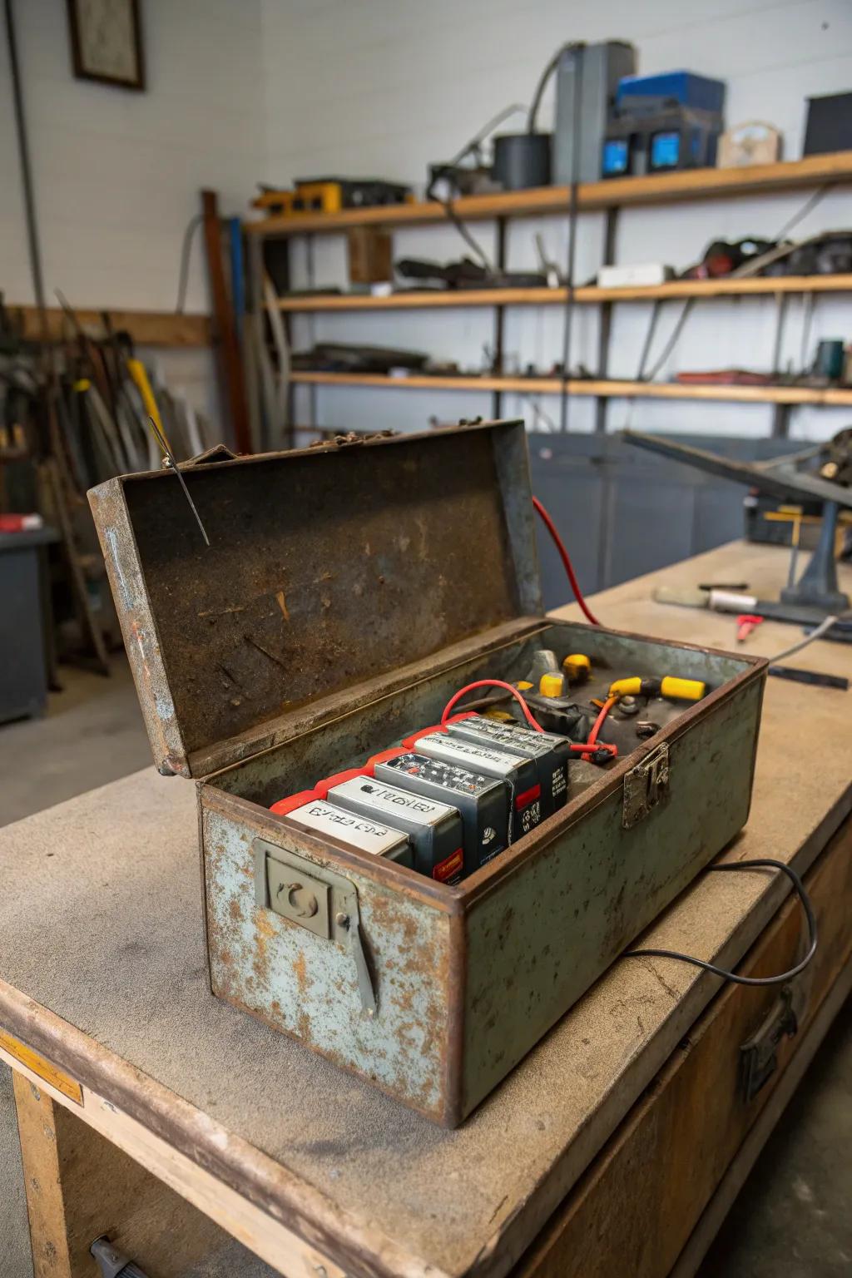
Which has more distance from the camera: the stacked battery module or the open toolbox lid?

The open toolbox lid

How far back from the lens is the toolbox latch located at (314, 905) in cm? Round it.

Around 72 centimetres

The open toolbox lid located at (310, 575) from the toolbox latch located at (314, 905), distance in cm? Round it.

Around 29 centimetres

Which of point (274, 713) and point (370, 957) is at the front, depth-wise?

Point (370, 957)

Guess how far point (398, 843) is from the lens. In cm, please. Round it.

Around 73 centimetres

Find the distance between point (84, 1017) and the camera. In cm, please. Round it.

Around 78 centimetres

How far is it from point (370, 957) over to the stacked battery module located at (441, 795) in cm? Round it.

Around 12 centimetres

